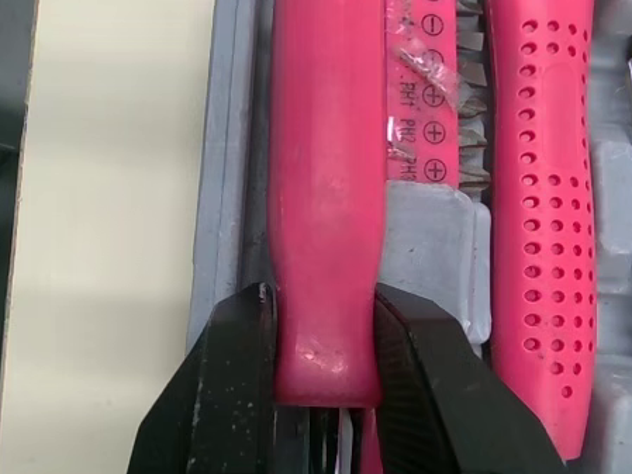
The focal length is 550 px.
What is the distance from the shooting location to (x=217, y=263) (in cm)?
10.3

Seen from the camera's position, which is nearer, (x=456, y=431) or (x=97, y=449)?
(x=456, y=431)

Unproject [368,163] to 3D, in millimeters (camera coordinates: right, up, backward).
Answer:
(9, 12, -96)

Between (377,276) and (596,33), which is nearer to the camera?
(377,276)

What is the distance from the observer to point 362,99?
97 mm

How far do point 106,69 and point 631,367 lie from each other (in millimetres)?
129

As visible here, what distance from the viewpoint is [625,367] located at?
0.12 meters

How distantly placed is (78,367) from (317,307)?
0.06m

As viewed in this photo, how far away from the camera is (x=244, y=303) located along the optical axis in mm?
87

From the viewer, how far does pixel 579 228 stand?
113 millimetres

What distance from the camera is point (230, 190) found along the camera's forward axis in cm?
10.5

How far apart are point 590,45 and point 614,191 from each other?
1.34 inches

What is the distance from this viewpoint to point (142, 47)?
4.78 inches

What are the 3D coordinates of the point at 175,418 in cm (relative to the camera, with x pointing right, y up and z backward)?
(-1.7, -2.2, -6.4)

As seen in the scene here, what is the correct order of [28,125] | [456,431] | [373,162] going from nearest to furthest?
[456,431]
[373,162]
[28,125]

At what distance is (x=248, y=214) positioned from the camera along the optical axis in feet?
0.36

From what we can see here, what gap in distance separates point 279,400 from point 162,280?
4.2 centimetres
